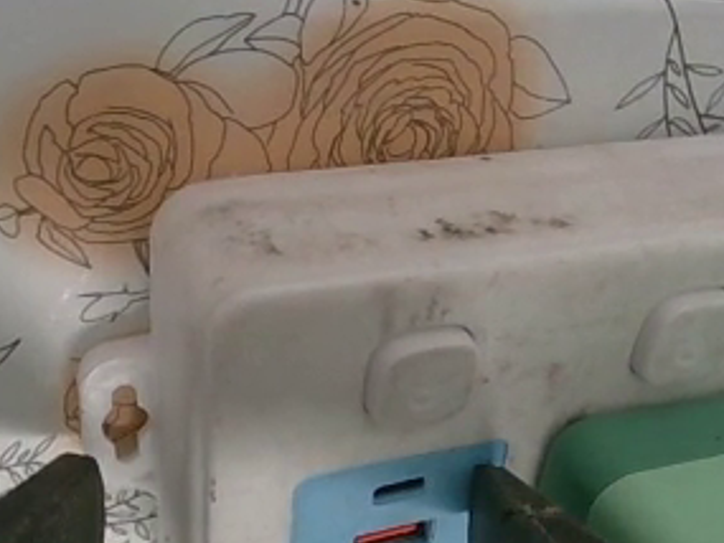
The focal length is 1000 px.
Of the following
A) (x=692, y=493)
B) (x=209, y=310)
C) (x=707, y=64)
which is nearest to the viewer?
(x=209, y=310)

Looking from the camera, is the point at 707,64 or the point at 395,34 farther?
the point at 707,64

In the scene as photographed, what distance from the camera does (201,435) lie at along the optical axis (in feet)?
0.401

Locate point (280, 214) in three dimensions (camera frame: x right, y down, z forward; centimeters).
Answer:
(-1.1, -0.7, 12.9)

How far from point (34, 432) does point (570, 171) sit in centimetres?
9.0

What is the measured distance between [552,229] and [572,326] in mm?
13

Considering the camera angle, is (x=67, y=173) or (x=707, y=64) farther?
(x=707, y=64)

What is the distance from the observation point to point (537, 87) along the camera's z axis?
156 millimetres

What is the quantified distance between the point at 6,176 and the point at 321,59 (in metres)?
0.045

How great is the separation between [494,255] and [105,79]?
54 mm

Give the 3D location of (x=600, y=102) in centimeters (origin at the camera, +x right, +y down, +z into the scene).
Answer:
(3.7, -2.6, 16.2)

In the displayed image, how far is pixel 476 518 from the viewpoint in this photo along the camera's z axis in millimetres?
137

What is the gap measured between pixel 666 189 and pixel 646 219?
1.1cm

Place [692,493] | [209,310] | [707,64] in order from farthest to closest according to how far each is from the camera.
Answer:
[707,64] > [692,493] > [209,310]

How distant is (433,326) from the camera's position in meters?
0.125

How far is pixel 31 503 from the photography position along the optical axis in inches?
4.56

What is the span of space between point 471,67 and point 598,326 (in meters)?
0.042

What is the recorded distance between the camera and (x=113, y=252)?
0.459 feet

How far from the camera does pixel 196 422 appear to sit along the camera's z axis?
122 millimetres

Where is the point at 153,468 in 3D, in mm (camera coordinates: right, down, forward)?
(-35, 33, 162)

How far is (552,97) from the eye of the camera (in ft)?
0.518

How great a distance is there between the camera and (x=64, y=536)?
12.0 cm
